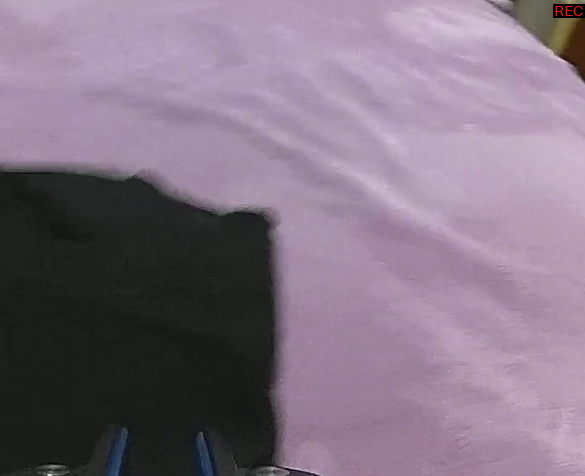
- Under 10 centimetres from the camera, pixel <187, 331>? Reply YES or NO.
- NO
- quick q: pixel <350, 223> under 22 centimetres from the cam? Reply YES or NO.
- NO
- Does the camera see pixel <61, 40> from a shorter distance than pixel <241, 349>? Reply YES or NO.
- NO
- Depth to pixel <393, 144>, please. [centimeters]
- 34 centimetres
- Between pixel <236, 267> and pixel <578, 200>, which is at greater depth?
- pixel <578, 200>
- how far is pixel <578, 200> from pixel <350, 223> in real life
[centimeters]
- 14 centimetres
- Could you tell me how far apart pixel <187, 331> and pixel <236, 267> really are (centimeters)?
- 4 centimetres
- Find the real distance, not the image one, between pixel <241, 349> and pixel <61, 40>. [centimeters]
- 34 centimetres
